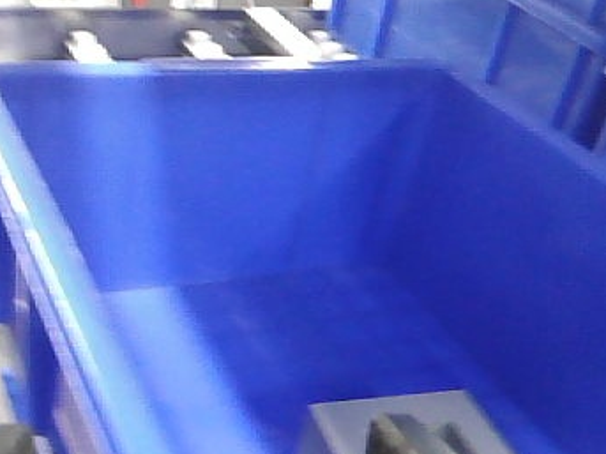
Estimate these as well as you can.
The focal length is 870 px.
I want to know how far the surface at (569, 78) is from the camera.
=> 31.5 inches
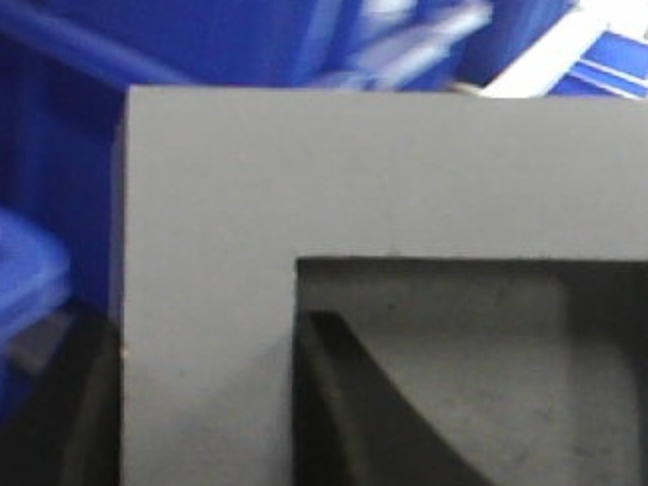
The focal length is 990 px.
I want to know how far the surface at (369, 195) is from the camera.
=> 4.7 inches
